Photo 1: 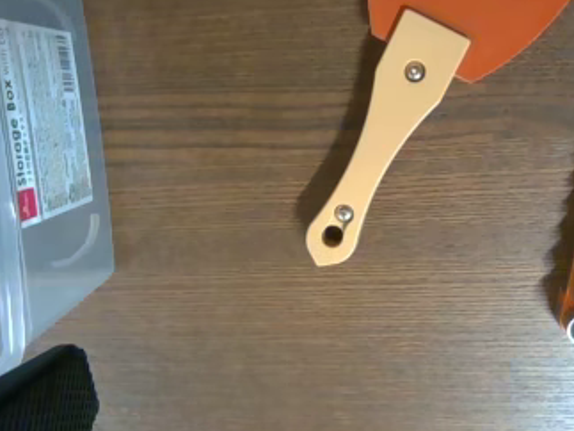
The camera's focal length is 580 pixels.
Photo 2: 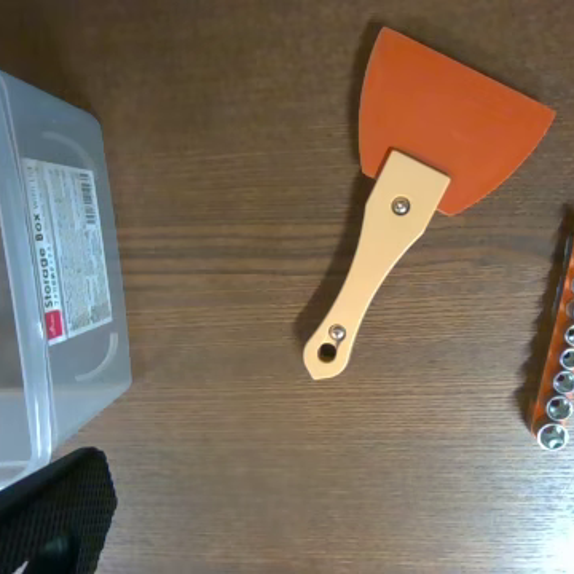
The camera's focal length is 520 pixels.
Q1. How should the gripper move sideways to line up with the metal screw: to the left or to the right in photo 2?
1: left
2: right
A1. 2: right

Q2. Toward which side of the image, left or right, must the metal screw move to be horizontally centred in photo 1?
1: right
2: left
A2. 2: left

